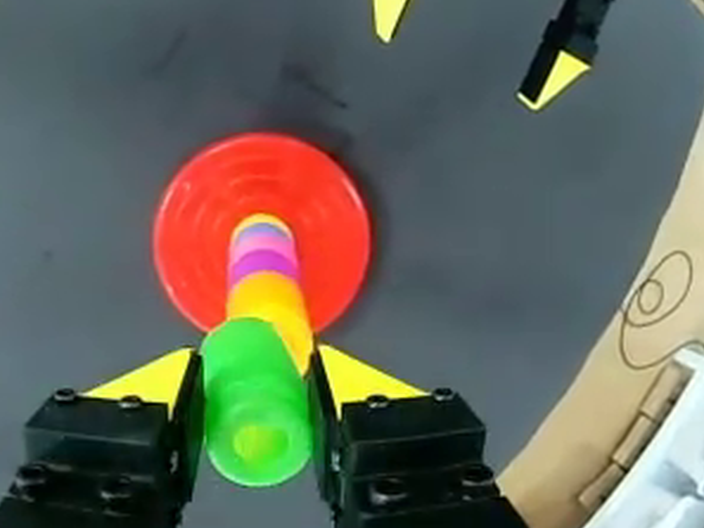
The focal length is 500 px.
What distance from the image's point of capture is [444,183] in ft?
1.371

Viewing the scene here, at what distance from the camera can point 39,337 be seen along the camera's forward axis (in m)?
0.383

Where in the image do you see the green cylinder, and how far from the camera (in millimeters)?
[252, 422], 102 millimeters

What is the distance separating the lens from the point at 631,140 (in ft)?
1.454

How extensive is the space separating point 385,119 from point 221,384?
1.078ft

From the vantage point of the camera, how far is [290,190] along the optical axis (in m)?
0.376

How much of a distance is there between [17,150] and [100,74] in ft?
0.328

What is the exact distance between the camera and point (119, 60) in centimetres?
35.0

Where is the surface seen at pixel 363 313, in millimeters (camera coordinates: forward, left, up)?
(428, -11, -43)

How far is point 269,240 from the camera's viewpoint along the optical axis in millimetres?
296

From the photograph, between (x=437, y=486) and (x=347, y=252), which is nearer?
(x=437, y=486)

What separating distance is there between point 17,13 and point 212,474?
1.516 feet

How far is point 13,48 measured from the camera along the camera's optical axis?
0.328 meters

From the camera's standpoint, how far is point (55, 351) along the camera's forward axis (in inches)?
15.29

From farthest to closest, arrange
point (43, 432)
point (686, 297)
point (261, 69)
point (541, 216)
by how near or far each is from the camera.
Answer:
point (686, 297)
point (541, 216)
point (261, 69)
point (43, 432)

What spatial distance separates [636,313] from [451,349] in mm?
1223

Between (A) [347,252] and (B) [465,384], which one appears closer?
(A) [347,252]

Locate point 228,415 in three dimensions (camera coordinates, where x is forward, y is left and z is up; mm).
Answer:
(104, 25, -34)
